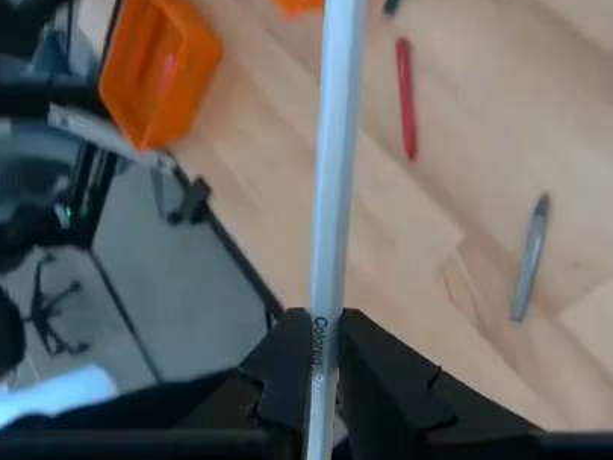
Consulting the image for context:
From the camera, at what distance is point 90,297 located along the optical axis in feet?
8.896

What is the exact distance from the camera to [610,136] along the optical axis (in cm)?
29.3

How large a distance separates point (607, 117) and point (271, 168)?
280 millimetres

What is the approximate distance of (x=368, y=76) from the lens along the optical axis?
1.291 ft

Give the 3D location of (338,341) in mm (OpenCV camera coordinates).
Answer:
(6, 23, 102)

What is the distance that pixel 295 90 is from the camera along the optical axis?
1.456 ft

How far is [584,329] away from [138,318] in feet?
7.603

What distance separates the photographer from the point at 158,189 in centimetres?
204.7

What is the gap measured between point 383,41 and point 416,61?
0.109ft

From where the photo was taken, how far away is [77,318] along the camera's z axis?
2.864m

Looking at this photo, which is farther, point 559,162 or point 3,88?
point 3,88

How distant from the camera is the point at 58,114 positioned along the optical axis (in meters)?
0.551

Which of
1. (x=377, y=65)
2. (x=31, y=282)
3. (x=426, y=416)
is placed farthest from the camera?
(x=31, y=282)

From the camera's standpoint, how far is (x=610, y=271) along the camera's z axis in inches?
11.93

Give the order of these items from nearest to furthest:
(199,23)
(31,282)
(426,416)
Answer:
(426,416), (199,23), (31,282)

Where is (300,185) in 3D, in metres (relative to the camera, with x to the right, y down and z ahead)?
(-0.006, -0.041, 0.459)

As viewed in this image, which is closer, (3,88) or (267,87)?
(267,87)

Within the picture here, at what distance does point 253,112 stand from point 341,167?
0.409m

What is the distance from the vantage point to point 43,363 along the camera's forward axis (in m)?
3.065

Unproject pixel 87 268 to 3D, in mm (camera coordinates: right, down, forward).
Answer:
(-1228, 216, 2668)

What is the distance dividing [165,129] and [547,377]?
42.5cm

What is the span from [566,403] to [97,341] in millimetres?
2804

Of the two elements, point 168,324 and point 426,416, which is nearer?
point 426,416
